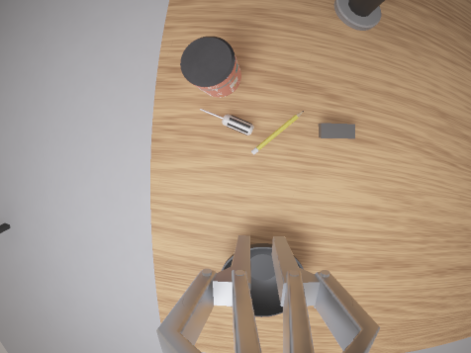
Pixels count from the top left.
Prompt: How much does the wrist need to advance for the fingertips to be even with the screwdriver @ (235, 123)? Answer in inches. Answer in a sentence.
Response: The forward offset of the screwdriver @ (235, 123) from the gripper's fingertips along the gripper's axis is 10.2 in.

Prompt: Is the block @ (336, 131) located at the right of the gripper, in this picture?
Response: yes

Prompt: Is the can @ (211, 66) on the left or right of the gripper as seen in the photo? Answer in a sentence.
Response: The lateral correction needed for the can @ (211, 66) is to the left.

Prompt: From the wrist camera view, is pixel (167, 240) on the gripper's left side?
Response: yes

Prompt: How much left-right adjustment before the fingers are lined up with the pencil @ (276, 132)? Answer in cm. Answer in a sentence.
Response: The arm's lateral step to align the jaws with the pencil @ (276, 132) is 3.8 cm right.

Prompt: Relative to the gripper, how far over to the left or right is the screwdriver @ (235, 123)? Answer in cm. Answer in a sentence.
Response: Measured sideways from the fingers, the position of the screwdriver @ (235, 123) is 3.1 cm left.

